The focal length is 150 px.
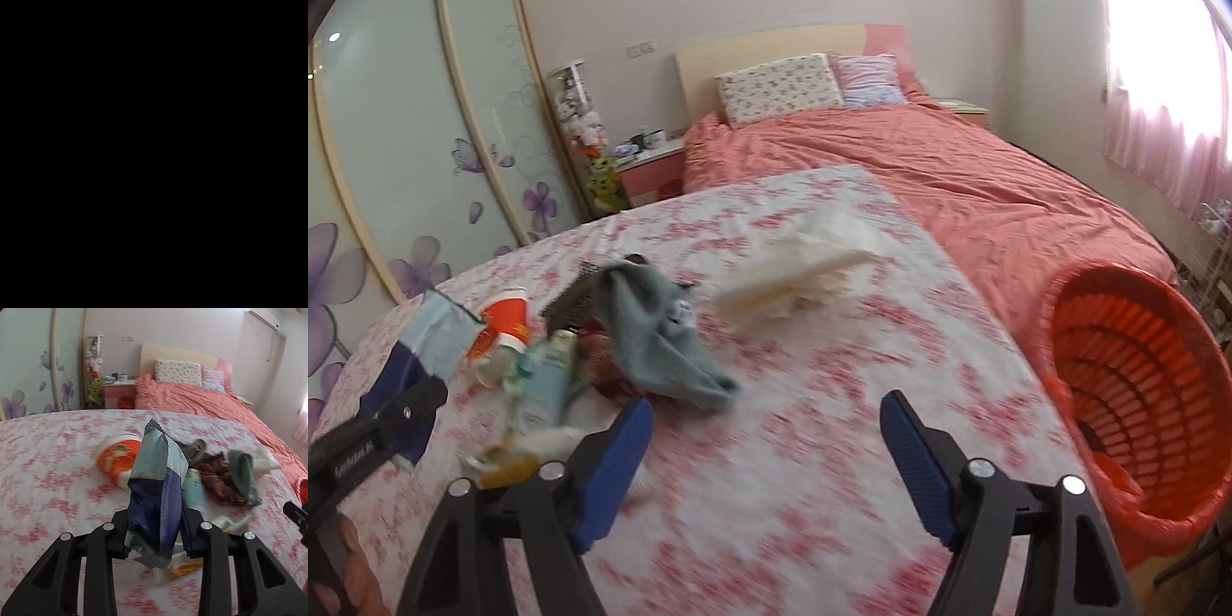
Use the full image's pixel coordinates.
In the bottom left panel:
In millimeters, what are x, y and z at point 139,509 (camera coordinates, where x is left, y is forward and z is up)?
(8, 79, -27)

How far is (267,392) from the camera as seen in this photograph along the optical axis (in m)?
2.138

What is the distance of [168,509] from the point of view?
7.7 cm

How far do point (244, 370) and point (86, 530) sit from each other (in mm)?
3041

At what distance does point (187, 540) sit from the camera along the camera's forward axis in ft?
0.228

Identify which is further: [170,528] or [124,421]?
[124,421]

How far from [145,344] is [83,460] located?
2.123 metres

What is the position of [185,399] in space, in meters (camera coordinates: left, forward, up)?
(-0.322, 1.372, 0.634)

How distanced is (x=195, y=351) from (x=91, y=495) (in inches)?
92.85

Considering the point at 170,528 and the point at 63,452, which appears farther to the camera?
the point at 63,452

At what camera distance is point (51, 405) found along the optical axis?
1.149 meters

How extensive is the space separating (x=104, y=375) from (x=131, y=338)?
69.4 centimetres

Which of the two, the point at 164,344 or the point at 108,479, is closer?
the point at 108,479

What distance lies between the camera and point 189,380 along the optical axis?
177.3cm

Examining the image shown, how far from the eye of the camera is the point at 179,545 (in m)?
0.132

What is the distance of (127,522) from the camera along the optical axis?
8.1cm

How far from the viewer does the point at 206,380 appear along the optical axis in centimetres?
183.1
